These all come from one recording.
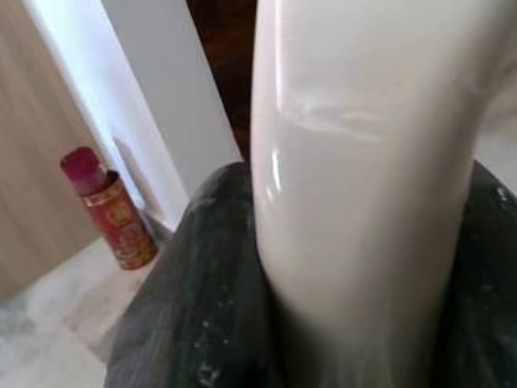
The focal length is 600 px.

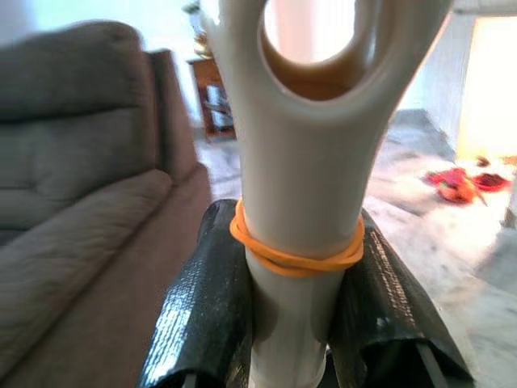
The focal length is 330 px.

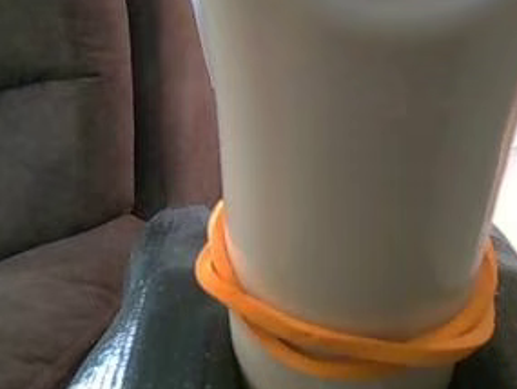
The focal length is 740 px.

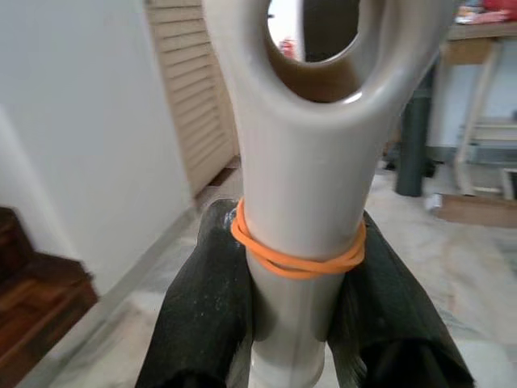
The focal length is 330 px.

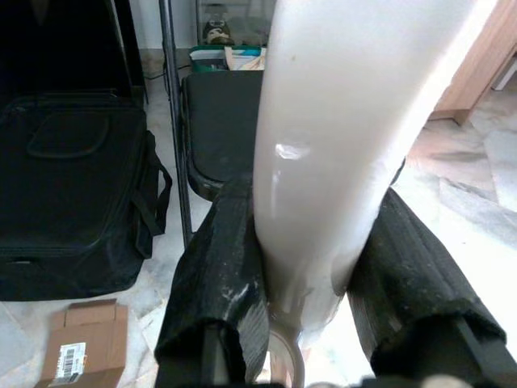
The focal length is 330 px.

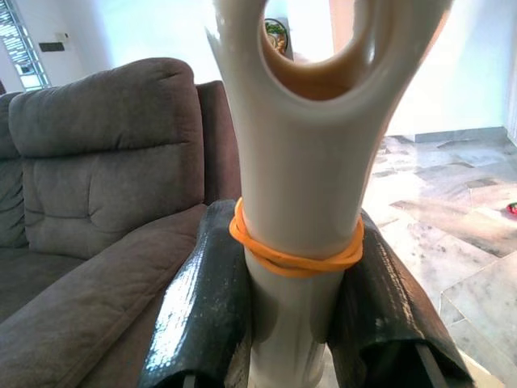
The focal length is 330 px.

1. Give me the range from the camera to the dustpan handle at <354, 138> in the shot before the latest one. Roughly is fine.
3 inches
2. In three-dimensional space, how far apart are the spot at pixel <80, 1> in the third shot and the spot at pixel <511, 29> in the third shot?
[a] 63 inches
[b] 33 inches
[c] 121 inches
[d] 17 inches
b
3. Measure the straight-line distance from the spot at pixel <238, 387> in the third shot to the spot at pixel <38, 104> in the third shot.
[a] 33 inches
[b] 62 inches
a
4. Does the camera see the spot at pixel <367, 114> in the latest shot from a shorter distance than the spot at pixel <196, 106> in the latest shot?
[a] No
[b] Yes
b
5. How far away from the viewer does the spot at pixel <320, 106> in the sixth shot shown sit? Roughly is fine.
3 inches
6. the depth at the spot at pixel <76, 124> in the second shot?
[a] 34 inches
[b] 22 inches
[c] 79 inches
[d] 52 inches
a
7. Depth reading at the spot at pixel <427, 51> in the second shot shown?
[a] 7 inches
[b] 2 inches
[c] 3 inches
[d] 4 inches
c
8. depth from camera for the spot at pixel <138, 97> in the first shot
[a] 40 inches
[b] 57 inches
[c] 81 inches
a
